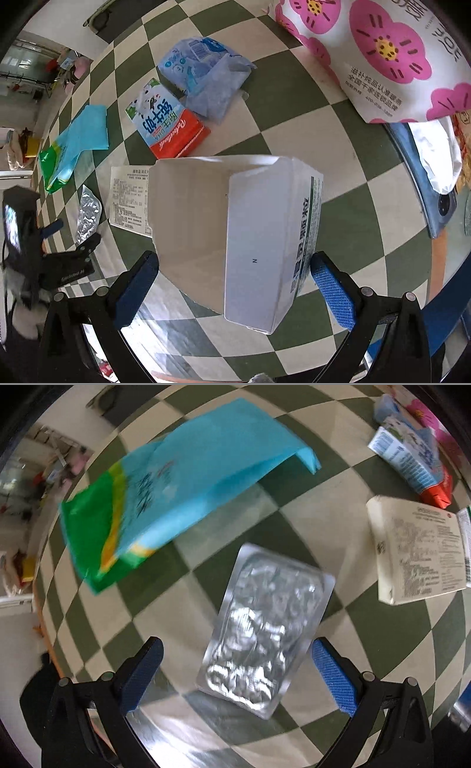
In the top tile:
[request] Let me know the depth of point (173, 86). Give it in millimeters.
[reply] 171 mm
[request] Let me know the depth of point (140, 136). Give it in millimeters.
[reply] 185 mm
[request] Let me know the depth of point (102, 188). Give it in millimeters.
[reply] 206 mm
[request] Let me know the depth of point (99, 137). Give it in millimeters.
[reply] 186 mm
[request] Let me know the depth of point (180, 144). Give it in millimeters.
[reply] 154 mm
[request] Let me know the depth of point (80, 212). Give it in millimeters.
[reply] 225 mm
